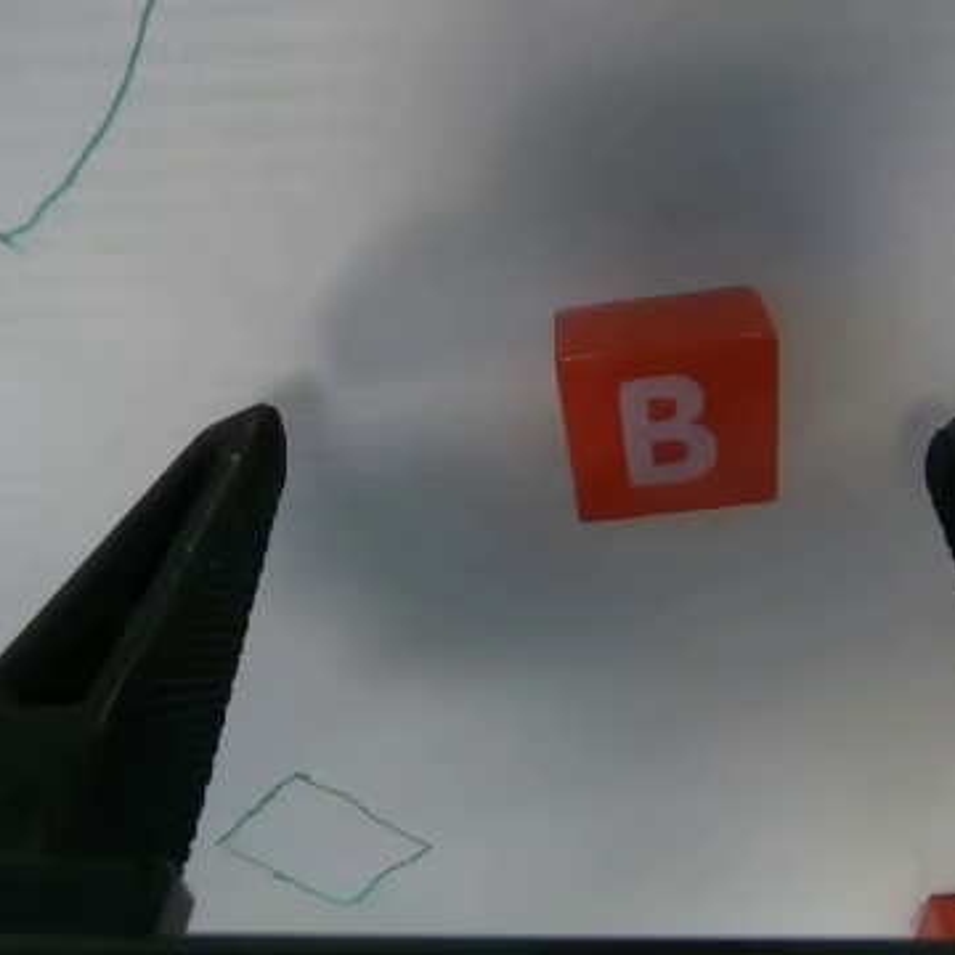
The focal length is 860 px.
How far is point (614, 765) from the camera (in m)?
0.19
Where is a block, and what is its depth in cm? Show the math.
Position in the image: (664, 359)
Edge pixels: (562, 417), (776, 392)
Apparent size = √((776 - 562)² + (417 - 392)²) = 215 px
Real size ≈ 2.9 cm
Depth = focal length × real size / apparent size = 860 × 2.9 / 215 = 11.6 cm
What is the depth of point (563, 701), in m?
0.18
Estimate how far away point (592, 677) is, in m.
0.17
